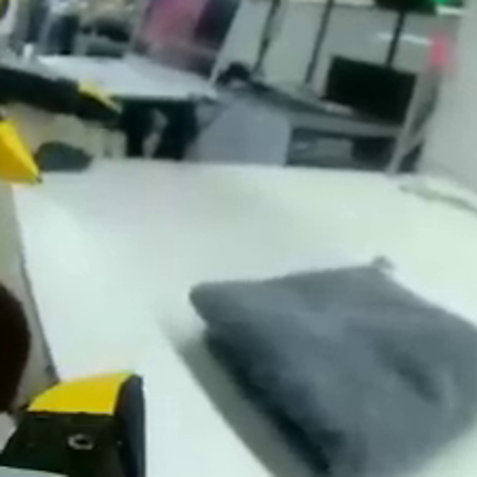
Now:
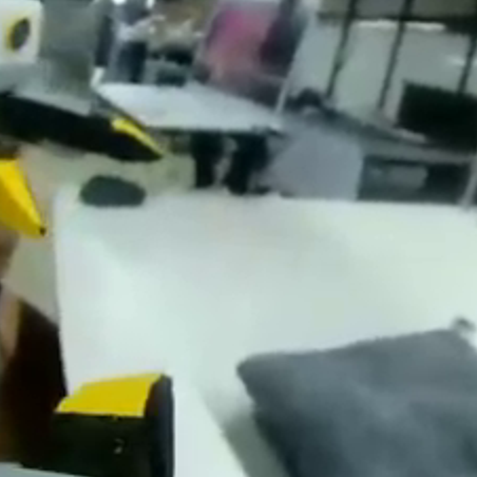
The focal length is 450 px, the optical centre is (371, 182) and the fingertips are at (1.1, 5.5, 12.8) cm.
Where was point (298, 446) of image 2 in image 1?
[247, 352]
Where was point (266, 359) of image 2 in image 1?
[215, 287]
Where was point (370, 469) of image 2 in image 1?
[309, 372]
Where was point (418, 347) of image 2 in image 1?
[347, 280]
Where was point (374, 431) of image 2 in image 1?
[311, 343]
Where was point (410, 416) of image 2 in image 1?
[342, 332]
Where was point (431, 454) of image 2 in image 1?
[361, 361]
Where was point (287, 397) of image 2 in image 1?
[234, 314]
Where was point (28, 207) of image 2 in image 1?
[27, 162]
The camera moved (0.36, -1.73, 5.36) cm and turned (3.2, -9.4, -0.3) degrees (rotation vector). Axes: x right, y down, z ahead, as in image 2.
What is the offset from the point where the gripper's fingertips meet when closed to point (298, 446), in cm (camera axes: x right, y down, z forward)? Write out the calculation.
Same point in image 1: (247, 352)
Lens distortion: too large to triangulate
Depth ≈ 20.1 cm
Right of the camera ≈ -3.8 cm
Down from the camera ≈ 13.6 cm
Offset = (right, down, depth) - fingertips = (-3.8, 13.6, 20.1) - (1.1, 5.5, 12.8) = (-4.9, 8.1, 7.3) cm
Between the fingers? no
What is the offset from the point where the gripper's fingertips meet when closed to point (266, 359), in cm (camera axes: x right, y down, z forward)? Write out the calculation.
Same point in image 1: (215, 287)
Lens distortion: too large to triangulate
Depth ≈ 26.3 cm
Right of the camera ≈ -6.6 cm
Down from the camera ≈ 11.2 cm
Offset = (right, down, depth) - fingertips = (-6.6, 11.2, 26.3) - (1.1, 5.5, 12.8) = (-7.7, 5.7, 13.5) cm
Between the fingers? no
